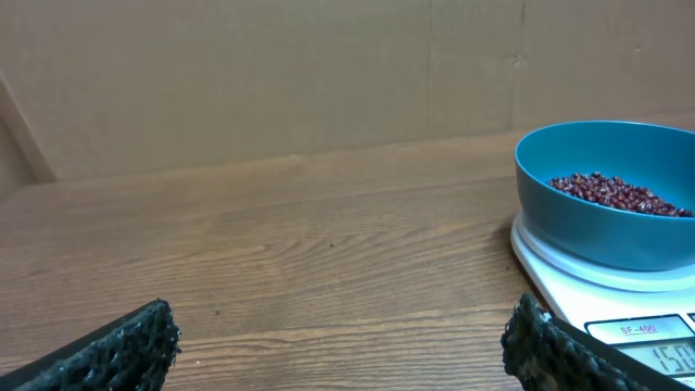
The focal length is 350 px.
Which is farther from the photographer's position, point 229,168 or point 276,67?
point 229,168

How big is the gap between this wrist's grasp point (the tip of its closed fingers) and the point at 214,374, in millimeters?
234

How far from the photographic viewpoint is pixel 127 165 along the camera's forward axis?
24.84 inches

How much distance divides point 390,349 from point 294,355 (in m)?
0.077

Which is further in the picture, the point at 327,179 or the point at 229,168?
the point at 229,168

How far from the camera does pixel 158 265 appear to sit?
40.0cm

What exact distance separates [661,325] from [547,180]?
0.521 feet

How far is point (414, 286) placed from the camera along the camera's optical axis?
33.0 cm

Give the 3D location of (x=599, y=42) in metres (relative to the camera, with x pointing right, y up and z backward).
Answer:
(0.404, 0.248, -0.564)

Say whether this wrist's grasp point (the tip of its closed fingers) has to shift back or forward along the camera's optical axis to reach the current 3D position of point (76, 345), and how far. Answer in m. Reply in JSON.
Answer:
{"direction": "back", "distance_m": 0.028}

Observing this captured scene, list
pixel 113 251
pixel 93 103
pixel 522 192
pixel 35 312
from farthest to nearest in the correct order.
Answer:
pixel 93 103
pixel 113 251
pixel 35 312
pixel 522 192

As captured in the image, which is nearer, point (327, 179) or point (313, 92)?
point (327, 179)

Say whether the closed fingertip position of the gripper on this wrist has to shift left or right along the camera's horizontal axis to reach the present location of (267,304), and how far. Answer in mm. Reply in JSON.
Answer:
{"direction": "left", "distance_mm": 76}

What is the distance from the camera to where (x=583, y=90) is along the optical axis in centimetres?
60.1

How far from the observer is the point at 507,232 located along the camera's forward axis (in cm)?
37.9

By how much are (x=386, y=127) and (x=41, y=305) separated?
0.517m

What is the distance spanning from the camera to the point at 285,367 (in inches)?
10.77

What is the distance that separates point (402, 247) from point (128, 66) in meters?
0.508

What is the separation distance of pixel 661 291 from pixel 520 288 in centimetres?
9.7

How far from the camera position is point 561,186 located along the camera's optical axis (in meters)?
0.342

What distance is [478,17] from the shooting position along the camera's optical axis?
53.9cm

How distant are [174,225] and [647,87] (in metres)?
0.795

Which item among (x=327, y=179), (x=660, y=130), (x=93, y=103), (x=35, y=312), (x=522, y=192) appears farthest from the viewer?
(x=93, y=103)

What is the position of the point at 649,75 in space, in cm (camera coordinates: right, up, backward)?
(51.0, 20.6, -59.3)

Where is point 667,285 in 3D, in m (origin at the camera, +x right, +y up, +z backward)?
(0.235, -0.066, -0.258)

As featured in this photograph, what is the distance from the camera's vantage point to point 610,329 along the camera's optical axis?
0.812 feet

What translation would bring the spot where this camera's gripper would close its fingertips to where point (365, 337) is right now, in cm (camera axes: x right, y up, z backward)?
(1.4, -8.1, -19.3)
